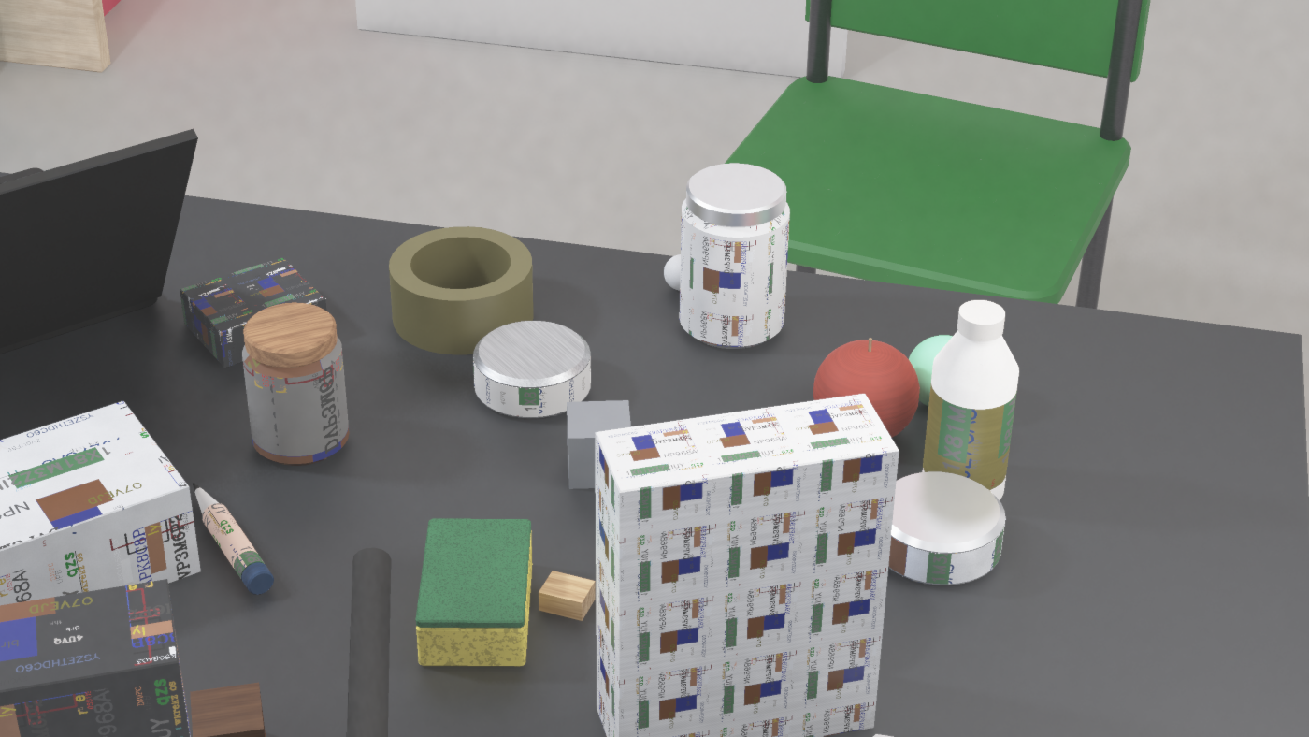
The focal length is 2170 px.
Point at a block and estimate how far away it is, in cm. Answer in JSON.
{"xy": [567, 595], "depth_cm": 137.4}
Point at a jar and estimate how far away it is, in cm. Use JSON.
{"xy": [734, 255], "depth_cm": 158.4}
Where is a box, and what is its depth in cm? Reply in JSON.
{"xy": [237, 301], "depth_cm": 162.5}
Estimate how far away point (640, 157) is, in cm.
354.8
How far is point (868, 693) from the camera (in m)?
1.280
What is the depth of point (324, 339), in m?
1.466
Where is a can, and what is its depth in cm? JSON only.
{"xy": [531, 369], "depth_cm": 154.8}
